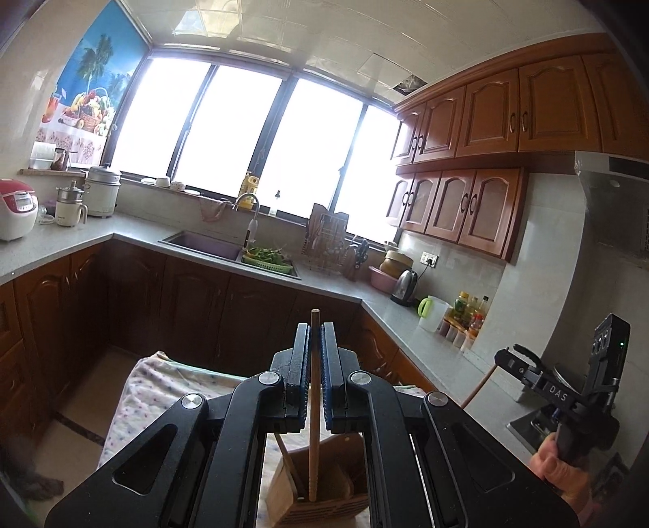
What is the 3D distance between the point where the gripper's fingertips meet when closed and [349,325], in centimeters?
130.2

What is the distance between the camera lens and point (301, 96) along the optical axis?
5.554 feet

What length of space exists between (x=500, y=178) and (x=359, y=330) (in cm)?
105.3

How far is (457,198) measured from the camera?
1147mm

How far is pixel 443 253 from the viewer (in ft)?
5.079

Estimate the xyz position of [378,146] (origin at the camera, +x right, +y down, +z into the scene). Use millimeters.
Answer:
(565, -1024, 1905)

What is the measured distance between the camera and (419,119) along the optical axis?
141.5cm

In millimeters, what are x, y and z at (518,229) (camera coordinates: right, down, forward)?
(871, -156, 782)

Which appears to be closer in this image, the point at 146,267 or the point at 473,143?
the point at 473,143

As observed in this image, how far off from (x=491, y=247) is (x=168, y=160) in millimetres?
2168

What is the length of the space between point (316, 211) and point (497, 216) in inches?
45.34

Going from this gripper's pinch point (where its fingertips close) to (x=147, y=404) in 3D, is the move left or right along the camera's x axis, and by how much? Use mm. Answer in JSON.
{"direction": "left", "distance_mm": 306}

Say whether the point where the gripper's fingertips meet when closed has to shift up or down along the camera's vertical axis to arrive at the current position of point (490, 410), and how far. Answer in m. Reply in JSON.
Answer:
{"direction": "down", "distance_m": 0.407}

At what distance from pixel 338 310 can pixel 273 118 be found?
1.501 meters

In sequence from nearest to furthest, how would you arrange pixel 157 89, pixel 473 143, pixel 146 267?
pixel 473 143
pixel 146 267
pixel 157 89

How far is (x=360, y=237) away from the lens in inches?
80.32

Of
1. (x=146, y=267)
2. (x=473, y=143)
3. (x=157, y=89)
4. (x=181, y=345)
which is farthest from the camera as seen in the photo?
(x=157, y=89)

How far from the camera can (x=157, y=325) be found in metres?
1.173

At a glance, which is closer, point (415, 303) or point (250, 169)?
point (415, 303)

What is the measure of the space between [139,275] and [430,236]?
161.1 centimetres

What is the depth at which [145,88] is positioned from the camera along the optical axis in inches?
53.36

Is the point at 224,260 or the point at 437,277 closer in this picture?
the point at 224,260

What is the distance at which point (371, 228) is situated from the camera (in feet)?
6.743

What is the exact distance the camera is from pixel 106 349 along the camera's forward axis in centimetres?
108.5

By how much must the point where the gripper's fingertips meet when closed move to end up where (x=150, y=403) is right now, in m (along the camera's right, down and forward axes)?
(-0.303, 0.220, 0.214)

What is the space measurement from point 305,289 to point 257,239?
597mm

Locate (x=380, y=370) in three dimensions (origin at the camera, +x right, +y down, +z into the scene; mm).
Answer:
(299, 454, 1007)
